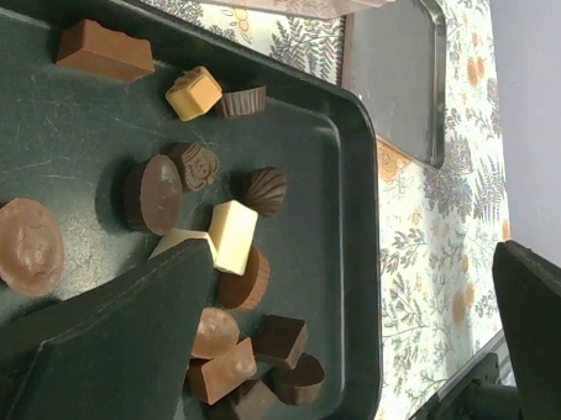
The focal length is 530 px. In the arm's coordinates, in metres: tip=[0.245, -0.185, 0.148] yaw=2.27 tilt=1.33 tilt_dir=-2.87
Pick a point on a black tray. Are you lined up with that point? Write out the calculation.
Black tray: pixel (53, 126)
Where the gripper would land, going straight down: (68, 262)
Error right in the image ≈ -0.014 m
Error up in the image ≈ 0.055 m
Image right, in the arm's axes = (cos(yaw), sin(yaw)) = (cos(2.27), sin(2.27)) = (-0.644, 0.765)
Image up, in the arm's axes = (-sin(yaw), cos(yaw)) = (-0.765, -0.644)
Move = error right · image right + error up · image up = -0.014 · (-0.644, 0.765) + 0.055 · (-0.765, -0.644) = (-0.033, -0.046) m
New position = tip + move = (0.245, -0.185) + (-0.033, -0.046) = (0.212, -0.231) m
Length of the move = √((-0.033)² + (-0.046)²) = 0.057 m
Lined up (within 0.02 m)? 0.057 ≥ 0.02, so no
